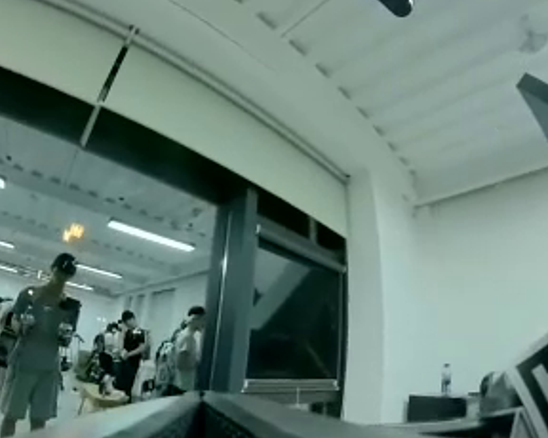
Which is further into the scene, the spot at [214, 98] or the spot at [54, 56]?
the spot at [214, 98]
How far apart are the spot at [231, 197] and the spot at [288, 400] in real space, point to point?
3.6 feet
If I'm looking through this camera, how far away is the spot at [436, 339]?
7.3 feet
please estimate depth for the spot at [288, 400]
4.3 feet
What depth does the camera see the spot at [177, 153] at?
4.8 feet
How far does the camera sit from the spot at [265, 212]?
5.4 feet
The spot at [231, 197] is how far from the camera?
5.1 feet
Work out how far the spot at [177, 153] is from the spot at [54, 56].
2.5 feet
